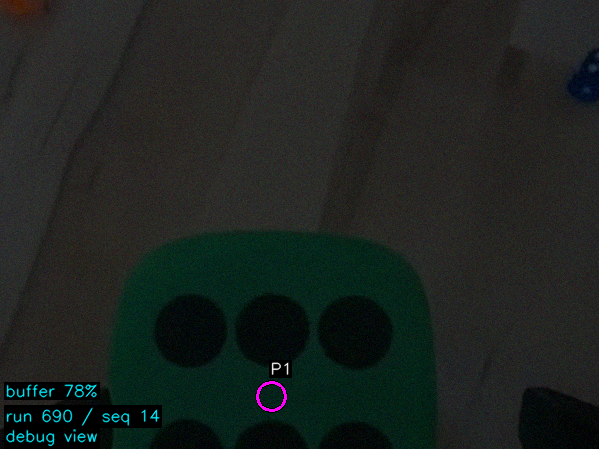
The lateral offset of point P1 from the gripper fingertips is 0.9 centimetres to the left.
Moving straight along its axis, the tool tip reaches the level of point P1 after 1.9 centimetres.
